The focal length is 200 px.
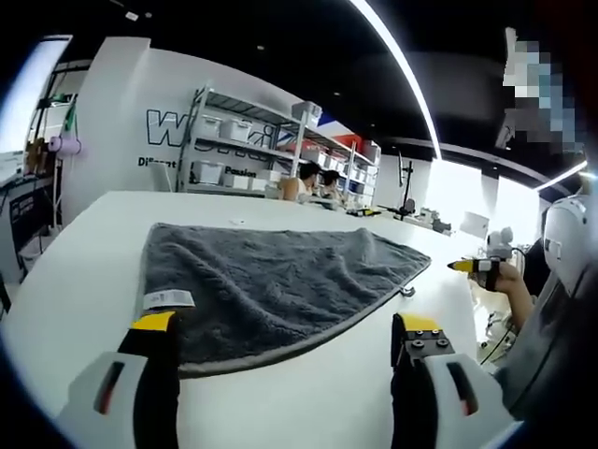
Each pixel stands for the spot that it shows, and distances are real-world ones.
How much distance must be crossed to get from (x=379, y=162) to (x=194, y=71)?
551.6 centimetres

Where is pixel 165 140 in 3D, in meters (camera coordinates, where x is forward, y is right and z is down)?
(1.957, -1.624, -1.083)

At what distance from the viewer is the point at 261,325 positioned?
14.8 cm

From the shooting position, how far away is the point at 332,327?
17.0cm

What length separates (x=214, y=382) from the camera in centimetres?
9.6

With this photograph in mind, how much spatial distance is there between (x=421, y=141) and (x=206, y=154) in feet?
17.681

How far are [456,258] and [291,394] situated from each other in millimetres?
820

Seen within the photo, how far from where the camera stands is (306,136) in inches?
128.46

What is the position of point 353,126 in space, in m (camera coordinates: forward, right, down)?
(4.386, 1.525, -2.508)

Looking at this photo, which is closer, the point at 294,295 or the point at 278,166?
the point at 294,295

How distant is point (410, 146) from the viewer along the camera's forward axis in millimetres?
4923

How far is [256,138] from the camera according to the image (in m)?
2.889

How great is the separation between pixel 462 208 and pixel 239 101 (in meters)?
6.049

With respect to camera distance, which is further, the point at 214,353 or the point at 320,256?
the point at 320,256

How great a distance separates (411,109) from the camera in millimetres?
2921

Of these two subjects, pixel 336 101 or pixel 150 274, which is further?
pixel 336 101

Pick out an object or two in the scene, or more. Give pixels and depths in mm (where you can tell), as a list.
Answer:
- grey towel [271, 281]: 234 mm
- white label [168, 299]: 147 mm
- white worktop [75, 271]

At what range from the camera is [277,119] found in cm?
264.6
